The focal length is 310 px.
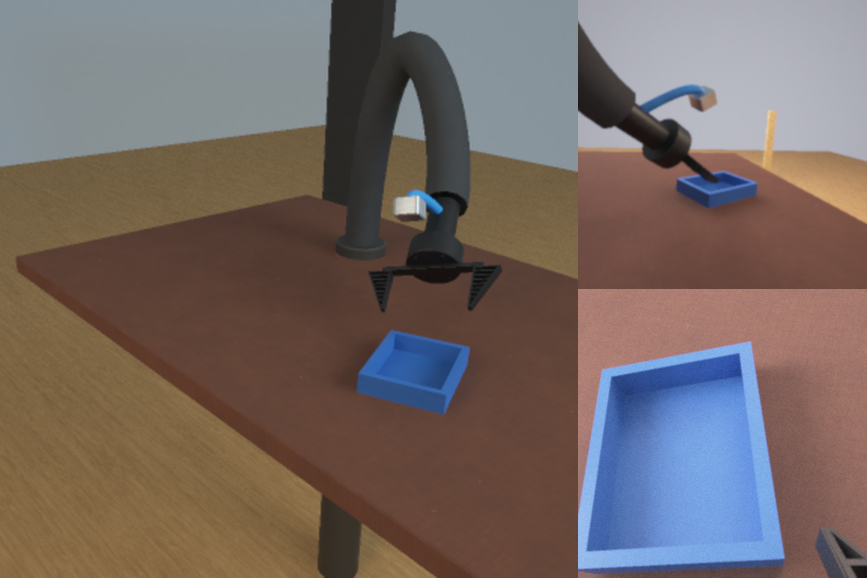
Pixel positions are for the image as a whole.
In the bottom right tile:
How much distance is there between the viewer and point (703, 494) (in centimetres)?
17.3

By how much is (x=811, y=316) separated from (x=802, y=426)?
9.1 cm

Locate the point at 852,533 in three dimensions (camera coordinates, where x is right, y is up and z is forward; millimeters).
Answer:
(62, -48, 156)

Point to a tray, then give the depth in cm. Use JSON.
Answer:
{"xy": [678, 469], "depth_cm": 18.3}

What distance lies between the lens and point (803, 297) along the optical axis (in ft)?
0.79

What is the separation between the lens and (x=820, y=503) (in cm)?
16.5

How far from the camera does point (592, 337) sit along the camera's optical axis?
26.0 centimetres

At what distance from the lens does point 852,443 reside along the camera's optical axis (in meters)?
0.18

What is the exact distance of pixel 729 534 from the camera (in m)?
0.16

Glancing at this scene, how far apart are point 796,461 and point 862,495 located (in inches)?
1.41

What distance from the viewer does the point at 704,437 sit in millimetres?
191

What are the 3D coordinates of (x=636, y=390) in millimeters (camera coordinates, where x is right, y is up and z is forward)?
(-61, 30, 214)

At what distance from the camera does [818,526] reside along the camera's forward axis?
0.16 meters
